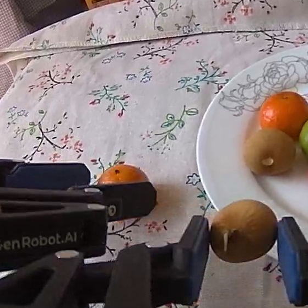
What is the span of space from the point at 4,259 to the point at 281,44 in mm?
292

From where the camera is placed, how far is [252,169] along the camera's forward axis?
23.3 centimetres

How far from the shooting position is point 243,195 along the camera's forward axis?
0.738 feet

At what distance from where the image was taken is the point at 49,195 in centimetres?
17.0

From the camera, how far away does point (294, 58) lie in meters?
0.296

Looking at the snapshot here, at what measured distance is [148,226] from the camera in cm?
24.8

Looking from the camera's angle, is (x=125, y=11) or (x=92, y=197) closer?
(x=92, y=197)

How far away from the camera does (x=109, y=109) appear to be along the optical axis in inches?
13.37

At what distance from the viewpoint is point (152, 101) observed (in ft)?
1.077

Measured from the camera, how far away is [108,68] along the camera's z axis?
391 mm

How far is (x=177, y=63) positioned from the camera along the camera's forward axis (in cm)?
36.3

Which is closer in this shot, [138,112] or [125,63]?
[138,112]

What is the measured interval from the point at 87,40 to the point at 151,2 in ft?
0.268

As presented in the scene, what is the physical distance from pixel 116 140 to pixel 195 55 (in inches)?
4.49

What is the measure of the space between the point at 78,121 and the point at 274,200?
0.613 feet

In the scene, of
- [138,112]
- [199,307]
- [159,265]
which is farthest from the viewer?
[138,112]

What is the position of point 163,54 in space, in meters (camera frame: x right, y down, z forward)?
(0.007, -0.094, 0.382)

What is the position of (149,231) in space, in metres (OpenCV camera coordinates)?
(-0.003, 0.046, 0.245)

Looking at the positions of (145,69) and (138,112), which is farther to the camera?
(145,69)

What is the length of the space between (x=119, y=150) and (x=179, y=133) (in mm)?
47

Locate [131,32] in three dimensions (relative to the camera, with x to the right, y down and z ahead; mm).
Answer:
(-26, -122, 405)

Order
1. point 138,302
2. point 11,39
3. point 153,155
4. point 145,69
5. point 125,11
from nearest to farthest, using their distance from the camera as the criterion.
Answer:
point 138,302, point 153,155, point 145,69, point 125,11, point 11,39

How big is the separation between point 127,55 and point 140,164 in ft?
0.503
